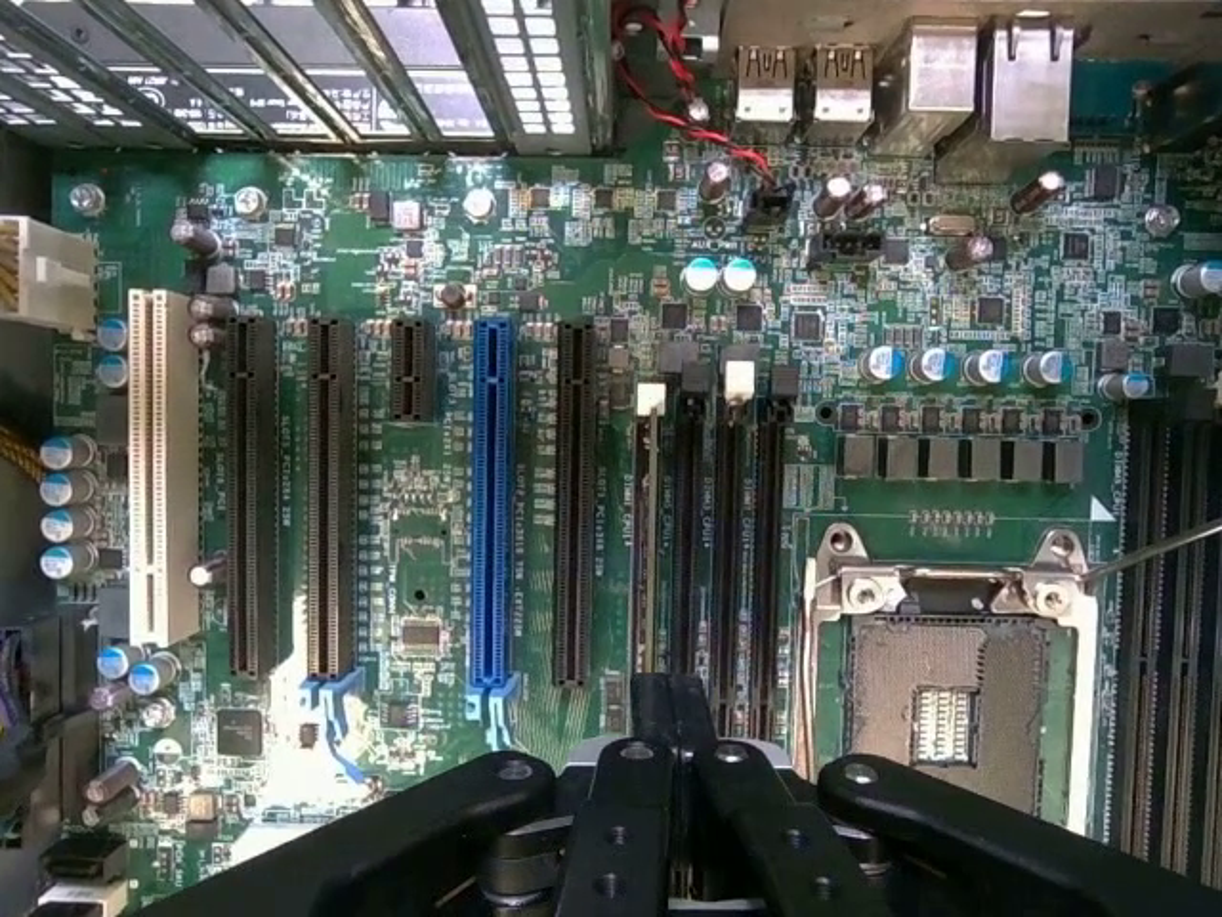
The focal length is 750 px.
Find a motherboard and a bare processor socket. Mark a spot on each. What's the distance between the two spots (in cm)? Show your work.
Motherboard: pixel (401, 478), depth ≈ 19.3 cm
Bare processor socket: pixel (946, 696), depth ≈ 19.1 cm
Gap across the image ≈ 15.0 cm
Depth gap = 19.3 - 19.1 = 0.2 cm
Straight-line distance = √(gap across the image² + depth gap²) = √(15.0² + 0.2²) = 15.0 cm
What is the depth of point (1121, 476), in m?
0.189
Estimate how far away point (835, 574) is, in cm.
18.9
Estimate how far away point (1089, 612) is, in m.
0.189
